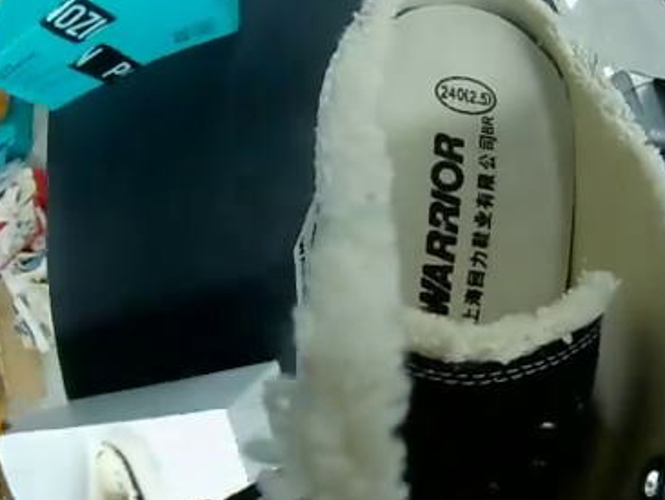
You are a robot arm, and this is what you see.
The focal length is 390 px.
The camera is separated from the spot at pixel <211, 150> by 0.38 m.
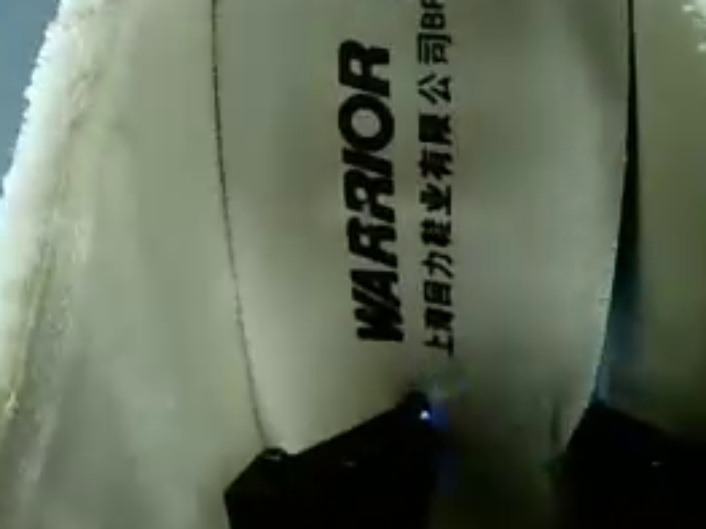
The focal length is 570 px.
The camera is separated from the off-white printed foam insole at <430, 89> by 0.08 m.
